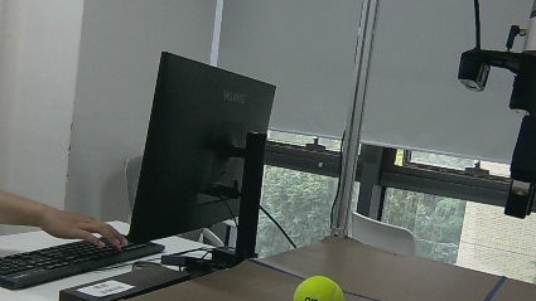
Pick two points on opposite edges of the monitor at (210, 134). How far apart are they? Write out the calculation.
True size ≈ 31.3 cm
Opposite edges: (193, 229), (222, 69)
Size in the image = √((222 - 193)² + (229 - 69)²) = 163 px
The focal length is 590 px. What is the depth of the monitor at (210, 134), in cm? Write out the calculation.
Distance = focal length × true size / size in the image = 590 × 31.3 / 163 = 113.3 cm
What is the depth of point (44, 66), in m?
2.175
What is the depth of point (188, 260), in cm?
116.7
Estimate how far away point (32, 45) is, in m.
2.187
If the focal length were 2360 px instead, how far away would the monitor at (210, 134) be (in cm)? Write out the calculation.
Distance = focal length × true size / size in the image = 2360 × 31.3 / 163 = 453.2 cm
